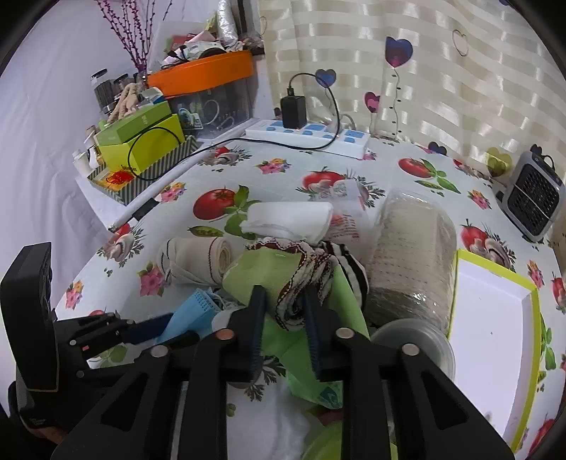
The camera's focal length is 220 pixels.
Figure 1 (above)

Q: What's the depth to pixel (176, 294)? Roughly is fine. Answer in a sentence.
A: The z-distance from the camera to pixel (176, 294) is 21 cm.
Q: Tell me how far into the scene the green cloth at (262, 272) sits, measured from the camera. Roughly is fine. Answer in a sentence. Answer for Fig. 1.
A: Relative to the camera, the green cloth at (262, 272) sits at a depth of 14 cm.
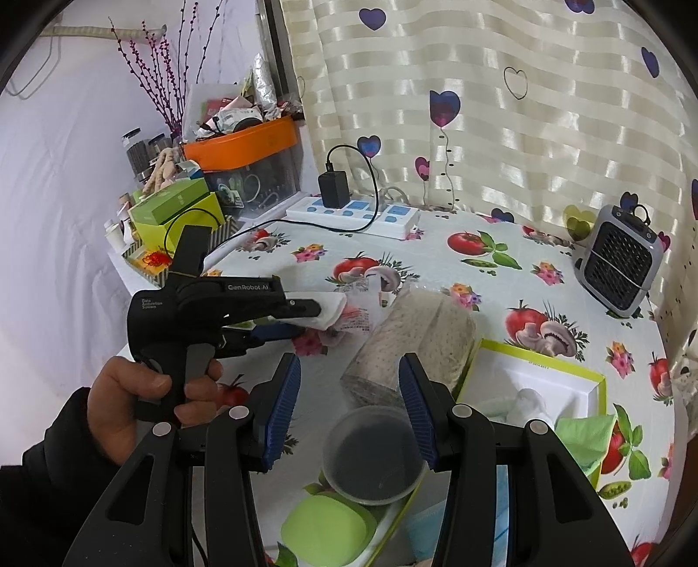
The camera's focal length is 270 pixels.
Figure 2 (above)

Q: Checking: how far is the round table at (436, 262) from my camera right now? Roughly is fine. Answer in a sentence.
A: The z-distance from the camera to the round table at (436, 262) is 37 cm.
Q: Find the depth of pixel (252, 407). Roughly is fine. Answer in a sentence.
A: From the lens, pixel (252, 407) is about 8 cm away.
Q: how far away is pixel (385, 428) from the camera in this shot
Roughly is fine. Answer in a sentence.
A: Pixel (385, 428) is at a depth of 16 cm.
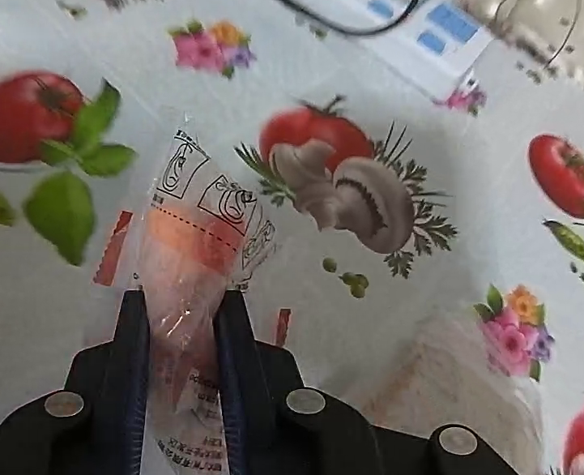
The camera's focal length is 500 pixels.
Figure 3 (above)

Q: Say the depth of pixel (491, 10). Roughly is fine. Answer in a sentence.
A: The range from the camera to pixel (491, 10) is 38 cm.
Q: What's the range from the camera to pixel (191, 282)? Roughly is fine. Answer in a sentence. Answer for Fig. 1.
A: As far as I can tell, pixel (191, 282) is 20 cm from the camera.
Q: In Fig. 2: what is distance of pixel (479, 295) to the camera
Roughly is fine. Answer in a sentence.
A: Relative to the camera, pixel (479, 295) sits at a depth of 31 cm.
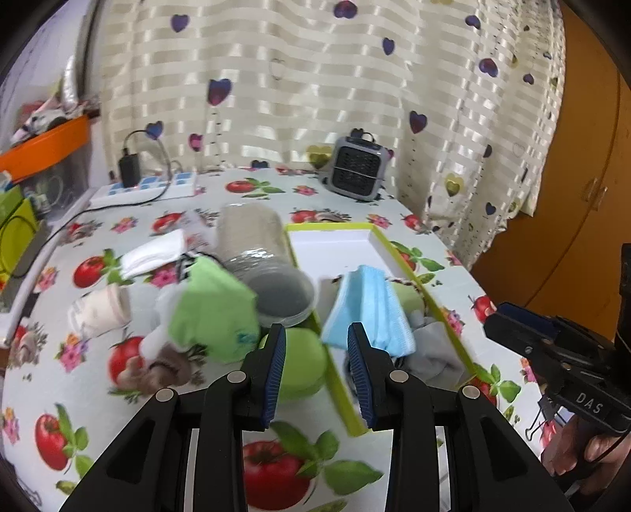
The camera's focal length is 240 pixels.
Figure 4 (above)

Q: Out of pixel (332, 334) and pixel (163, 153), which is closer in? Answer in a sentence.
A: Of pixel (332, 334) and pixel (163, 153), the camera is closer to pixel (332, 334).
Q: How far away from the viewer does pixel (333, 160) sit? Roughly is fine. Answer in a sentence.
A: The camera sees pixel (333, 160) at a depth of 50 cm.
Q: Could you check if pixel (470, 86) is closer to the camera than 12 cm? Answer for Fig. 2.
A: No.
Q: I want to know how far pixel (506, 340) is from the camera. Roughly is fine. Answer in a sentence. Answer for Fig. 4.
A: The distance from the camera to pixel (506, 340) comes out to 12 cm.
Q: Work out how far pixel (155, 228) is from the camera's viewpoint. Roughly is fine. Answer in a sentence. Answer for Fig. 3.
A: The camera depth at pixel (155, 228) is 11 cm.
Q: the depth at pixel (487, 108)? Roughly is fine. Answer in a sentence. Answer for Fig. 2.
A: The depth of pixel (487, 108) is 30 cm.
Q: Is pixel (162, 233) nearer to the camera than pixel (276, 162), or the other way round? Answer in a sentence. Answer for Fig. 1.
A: Pixel (276, 162) and pixel (162, 233) differ in depth, and the closer of them is pixel (162, 233).
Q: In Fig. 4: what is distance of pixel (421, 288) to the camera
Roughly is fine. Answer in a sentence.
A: The distance from the camera to pixel (421, 288) is 30 cm.
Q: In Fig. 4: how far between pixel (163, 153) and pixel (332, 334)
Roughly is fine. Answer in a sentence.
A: distance from pixel (163, 153) to pixel (332, 334) is roughly 57 cm
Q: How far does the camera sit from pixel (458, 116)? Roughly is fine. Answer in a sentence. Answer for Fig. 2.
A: The estimated depth of pixel (458, 116) from the camera is 33 cm.
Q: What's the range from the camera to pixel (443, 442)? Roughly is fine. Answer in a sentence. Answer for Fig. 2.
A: The distance between the lens and pixel (443, 442) is 7 cm.
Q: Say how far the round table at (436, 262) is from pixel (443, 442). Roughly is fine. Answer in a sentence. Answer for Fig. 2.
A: The round table at (436, 262) and pixel (443, 442) are 33 cm apart.
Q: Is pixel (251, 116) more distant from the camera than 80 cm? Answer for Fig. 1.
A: No.
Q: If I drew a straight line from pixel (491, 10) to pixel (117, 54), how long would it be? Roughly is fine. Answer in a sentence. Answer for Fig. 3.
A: Pixel (491, 10) and pixel (117, 54) are 32 cm apart.
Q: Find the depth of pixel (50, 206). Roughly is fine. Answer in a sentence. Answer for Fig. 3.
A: From where the picture was taken, pixel (50, 206) is about 22 cm away.
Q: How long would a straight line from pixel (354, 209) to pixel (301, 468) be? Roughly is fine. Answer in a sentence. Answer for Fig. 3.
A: The actual distance between pixel (354, 209) and pixel (301, 468) is close to 20 cm.
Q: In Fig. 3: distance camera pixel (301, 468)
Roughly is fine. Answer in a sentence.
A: Seen from the camera, pixel (301, 468) lies at a depth of 7 cm.
